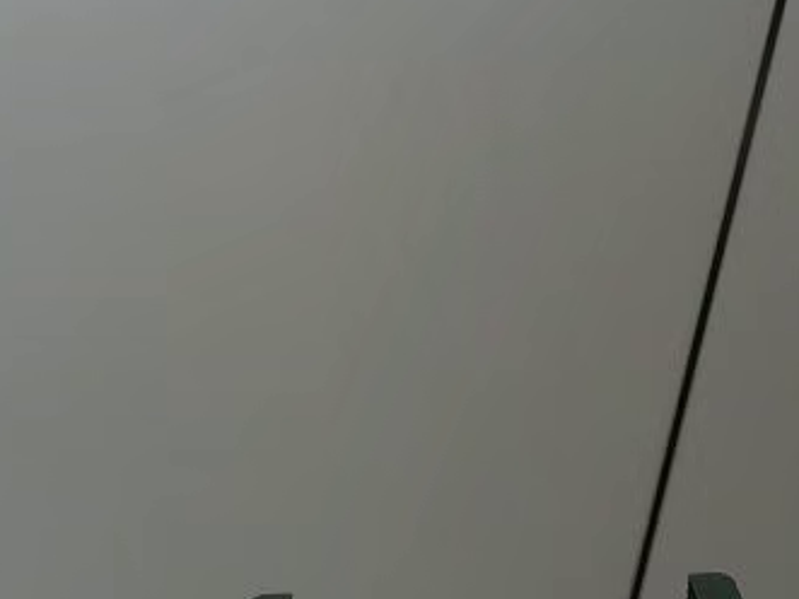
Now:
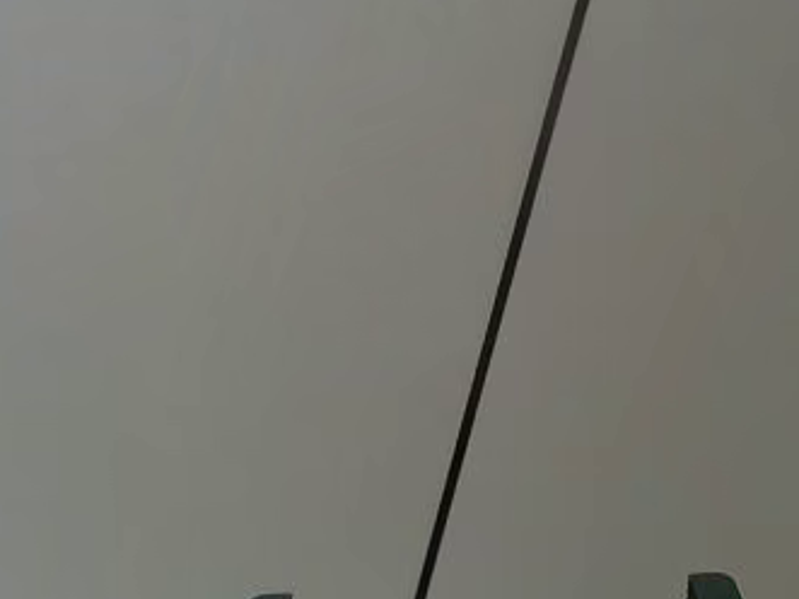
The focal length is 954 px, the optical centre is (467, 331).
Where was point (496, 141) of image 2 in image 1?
[635, 394]
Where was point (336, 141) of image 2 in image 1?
[496, 396]
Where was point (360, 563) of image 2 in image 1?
out of view
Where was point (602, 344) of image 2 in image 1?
[738, 573]
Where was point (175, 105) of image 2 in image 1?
[358, 367]
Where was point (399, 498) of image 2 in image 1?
out of view
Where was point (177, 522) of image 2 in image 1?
out of view
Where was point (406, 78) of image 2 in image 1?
[555, 342]
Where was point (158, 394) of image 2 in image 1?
out of view
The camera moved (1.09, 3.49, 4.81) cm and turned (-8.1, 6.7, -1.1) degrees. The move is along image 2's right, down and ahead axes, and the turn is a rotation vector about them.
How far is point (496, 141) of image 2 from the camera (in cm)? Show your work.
Same point in image 1: (635, 394)
Lens distortion: small
Without the rotation = (635, 394) rotated by (8.1, -6.7, 1.1) degrees = (522, 261)
Parallax in y = 261 - 141 = 120 px
Pixels from centre = 261 - 331 = -70 px
Depth = (focal length · move down - pixels from centre · move ahead) / parallax = (954 · 3.49 - (-70) · 4.81) / 120 = (3329.46 - (-336.7)) / 120 = 3666.16 / 120 = 30.6 cm
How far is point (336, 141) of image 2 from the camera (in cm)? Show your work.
Same point in image 1: (496, 396)
Lens distortion: small
Without the rotation = (496, 396) rotated by (8.1, -6.7, 1.1) degrees = (384, 260)
Parallax in y = 260 - 141 = 119 px
Pixels from centre = 260 - 331 = -71 px
Depth = (focal length · move down - pixels from centre · move ahead) / parallax = (954 · 3.49 - (-71) · 4.81) / 119 = (3329.46 - (-341.51)) / 119 = 3670.97 / 119 = 30.8 cm
